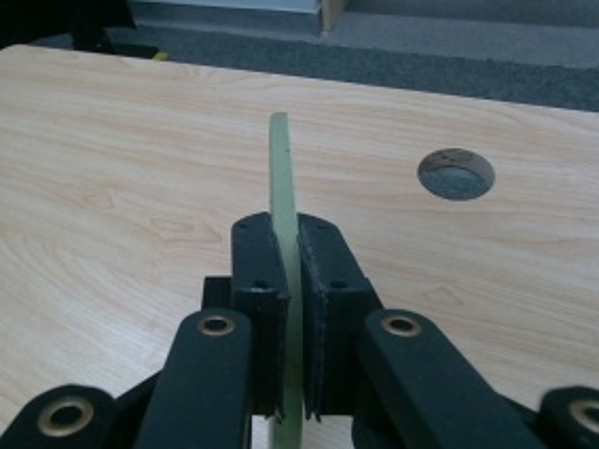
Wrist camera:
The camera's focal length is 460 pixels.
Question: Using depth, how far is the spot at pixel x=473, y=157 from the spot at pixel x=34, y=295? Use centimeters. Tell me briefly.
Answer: 32.8 cm

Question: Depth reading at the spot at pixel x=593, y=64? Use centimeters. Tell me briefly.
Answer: Estimated at 125.6 cm.

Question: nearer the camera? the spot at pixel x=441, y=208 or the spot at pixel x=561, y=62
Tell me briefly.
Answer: The spot at pixel x=441, y=208, by the look of it.

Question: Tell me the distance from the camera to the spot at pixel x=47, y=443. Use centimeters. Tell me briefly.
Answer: The depth is 4.8 cm.

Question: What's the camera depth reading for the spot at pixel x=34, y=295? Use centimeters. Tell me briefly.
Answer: Roughly 30.3 cm from the viewpoint.

